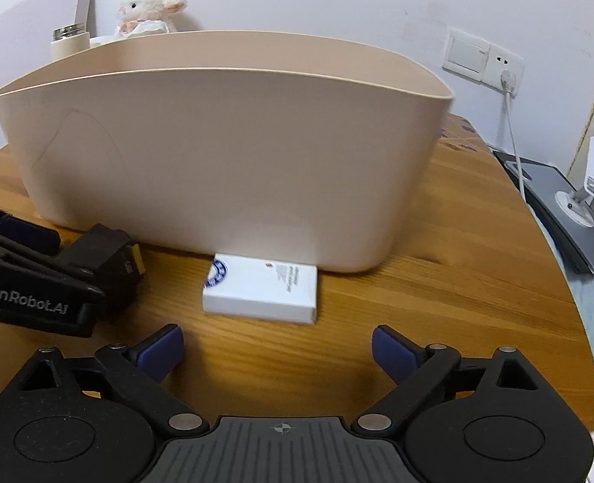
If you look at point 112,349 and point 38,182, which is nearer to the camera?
point 112,349

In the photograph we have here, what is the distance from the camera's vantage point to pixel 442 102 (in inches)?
4.52

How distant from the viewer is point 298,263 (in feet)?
0.59

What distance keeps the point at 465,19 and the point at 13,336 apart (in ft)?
2.42

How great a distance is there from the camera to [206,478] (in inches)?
1.57

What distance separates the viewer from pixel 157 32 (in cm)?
44.2

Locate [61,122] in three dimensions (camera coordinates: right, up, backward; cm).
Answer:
(-12.0, 6.3, -12.4)

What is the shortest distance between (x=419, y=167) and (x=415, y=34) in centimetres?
51.3

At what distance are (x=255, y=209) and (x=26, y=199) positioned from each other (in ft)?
0.82

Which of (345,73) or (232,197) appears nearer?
(232,197)

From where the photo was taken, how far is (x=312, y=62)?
269 millimetres

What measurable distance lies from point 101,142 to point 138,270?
7.3cm

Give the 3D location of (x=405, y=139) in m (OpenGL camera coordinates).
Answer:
(0.045, 0.042, -0.123)

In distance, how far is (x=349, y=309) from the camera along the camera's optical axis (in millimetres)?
177

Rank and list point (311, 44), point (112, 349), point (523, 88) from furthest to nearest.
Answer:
point (523, 88)
point (311, 44)
point (112, 349)

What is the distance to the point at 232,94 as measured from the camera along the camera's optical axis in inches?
4.41

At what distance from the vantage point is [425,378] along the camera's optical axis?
7.4 cm

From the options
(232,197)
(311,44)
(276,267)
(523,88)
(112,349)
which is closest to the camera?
(112,349)

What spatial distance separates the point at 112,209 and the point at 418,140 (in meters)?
0.17

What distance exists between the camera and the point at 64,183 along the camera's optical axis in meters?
0.16

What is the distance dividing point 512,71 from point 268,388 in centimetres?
67.9

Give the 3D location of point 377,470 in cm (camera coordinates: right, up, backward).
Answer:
(1.4, -3.8, -4.3)
